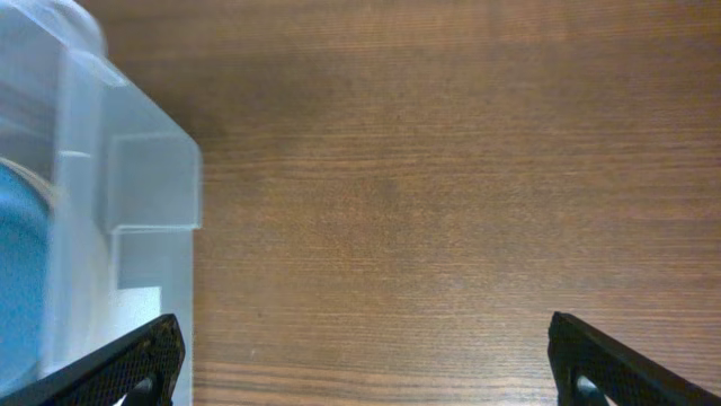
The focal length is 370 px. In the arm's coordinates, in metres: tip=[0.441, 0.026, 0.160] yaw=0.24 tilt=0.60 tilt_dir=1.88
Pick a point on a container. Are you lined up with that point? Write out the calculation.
Container: at (88, 134)
Spot straight below the gripper: (368, 292)
Offset right in the picture ~ -0.115 m
Offset up in the picture ~ 0.070 m
Picture right, in the arm's axes = (cos(yaw), sin(yaw)) = (cos(0.24), sin(0.24)) = (0.971, 0.238)
Picture up, in the arm's axes = (-sin(yaw), cos(yaw)) = (-0.238, 0.971)
Move = offset right * picture right + offset up * picture up = -0.115 * (0.971, 0.238) + 0.070 * (-0.238, 0.971) = (-0.128, 0.041) m
New position = tip + move = (0.441, 0.026) + (-0.128, 0.041) = (0.313, 0.067) m
Length of the move = sqrt((-0.128)**2 + 0.041**2) = 0.134 m
Lined up (within 0.02 m)? 0.134 >= 0.02, so no
